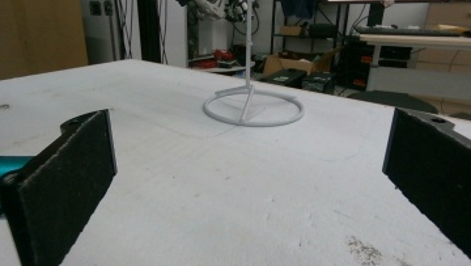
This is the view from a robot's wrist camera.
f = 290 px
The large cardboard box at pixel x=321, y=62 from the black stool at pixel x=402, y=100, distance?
1.535 m
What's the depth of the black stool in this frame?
1.114 m
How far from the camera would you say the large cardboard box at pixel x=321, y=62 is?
2.585 m
